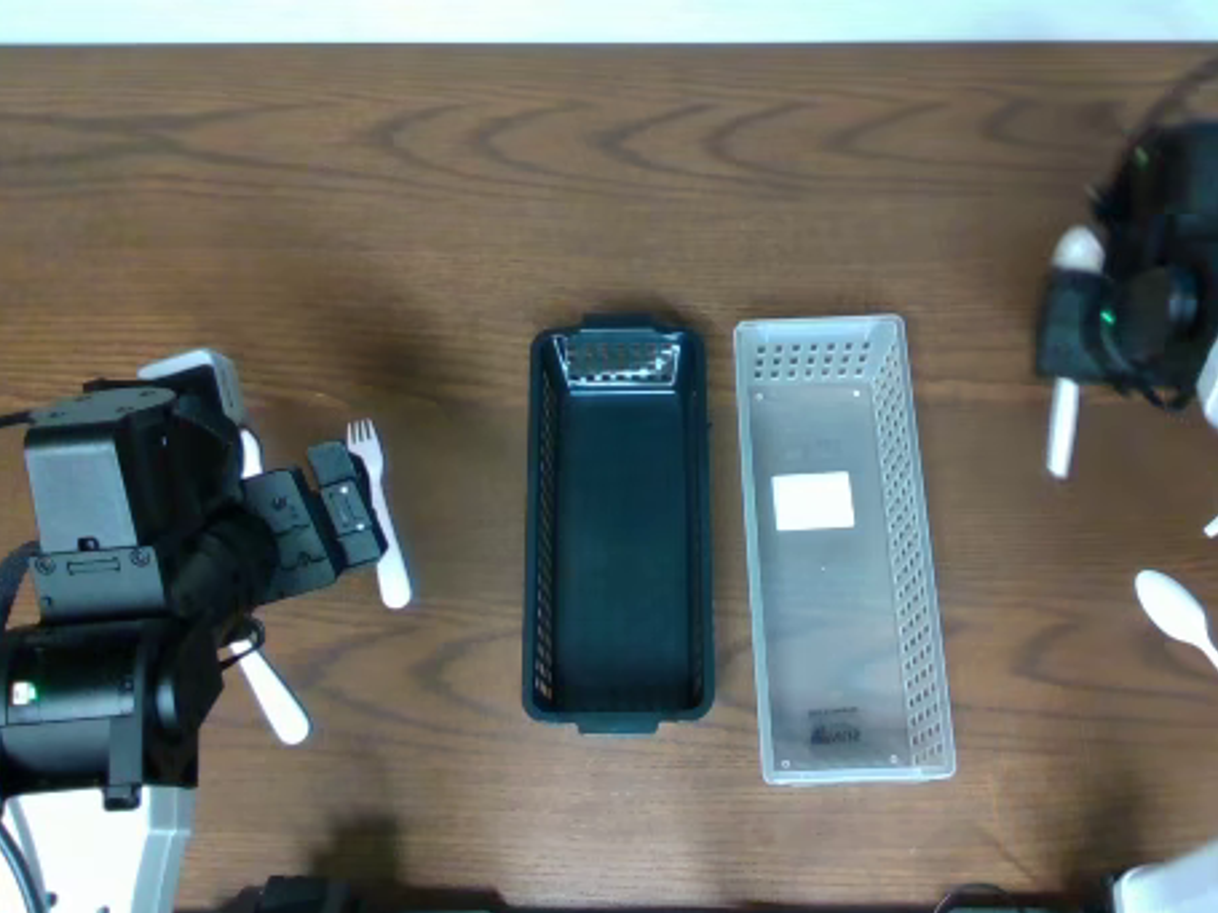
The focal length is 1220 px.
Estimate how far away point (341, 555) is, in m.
0.630
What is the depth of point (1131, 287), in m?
0.680
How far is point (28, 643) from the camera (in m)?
0.450
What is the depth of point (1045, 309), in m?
0.733
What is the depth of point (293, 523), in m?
0.606
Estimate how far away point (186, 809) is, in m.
0.468
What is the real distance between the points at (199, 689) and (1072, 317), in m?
0.531
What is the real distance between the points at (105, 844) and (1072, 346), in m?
0.579
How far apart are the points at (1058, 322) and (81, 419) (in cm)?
53.7
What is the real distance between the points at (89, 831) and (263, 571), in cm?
18.1
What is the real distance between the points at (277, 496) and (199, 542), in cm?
5.6
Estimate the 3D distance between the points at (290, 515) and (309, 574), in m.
0.032
